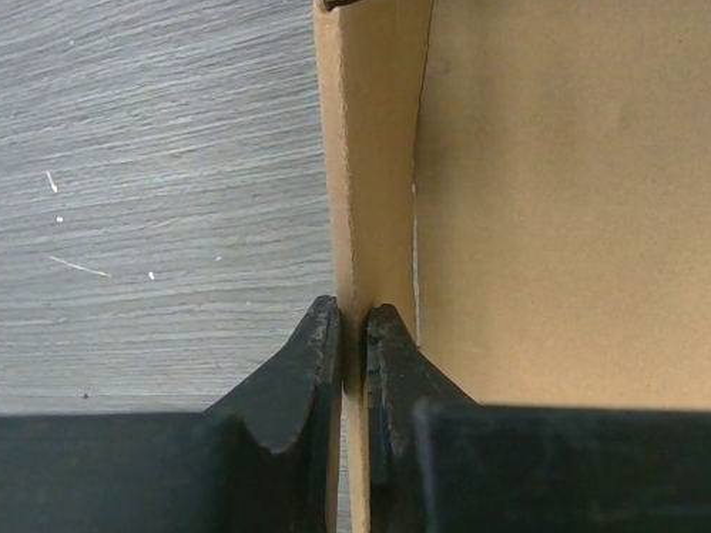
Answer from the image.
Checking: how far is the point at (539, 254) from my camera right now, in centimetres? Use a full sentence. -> From the lens, the point at (539, 254) is about 19.8 centimetres away.
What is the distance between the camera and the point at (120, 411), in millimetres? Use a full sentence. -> Along the camera's viewing axis, the point at (120, 411) is 292 millimetres out.
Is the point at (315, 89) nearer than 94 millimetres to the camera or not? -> no
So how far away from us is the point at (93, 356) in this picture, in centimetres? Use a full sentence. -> From the viewpoint of this photo, the point at (93, 356) is 29.1 centimetres away.
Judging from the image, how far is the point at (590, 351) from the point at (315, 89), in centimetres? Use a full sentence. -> The point at (315, 89) lies at a distance from the point at (590, 351) of about 13.2 centimetres.
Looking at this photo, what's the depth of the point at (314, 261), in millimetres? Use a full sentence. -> The z-distance from the camera to the point at (314, 261) is 239 millimetres.
